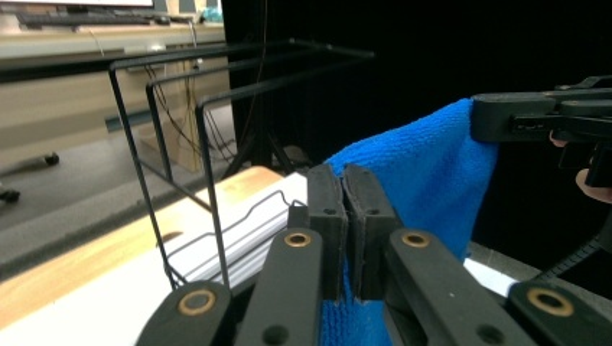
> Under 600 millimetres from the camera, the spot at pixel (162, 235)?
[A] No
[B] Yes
[B]
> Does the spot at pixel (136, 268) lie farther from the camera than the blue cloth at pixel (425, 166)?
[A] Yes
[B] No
[A]
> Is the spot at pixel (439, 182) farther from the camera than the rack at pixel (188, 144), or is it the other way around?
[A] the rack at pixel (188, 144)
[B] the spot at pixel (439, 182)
[A]
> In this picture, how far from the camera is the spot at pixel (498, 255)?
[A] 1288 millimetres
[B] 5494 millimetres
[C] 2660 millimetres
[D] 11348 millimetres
[A]
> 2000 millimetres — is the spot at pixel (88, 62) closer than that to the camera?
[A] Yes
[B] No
[A]
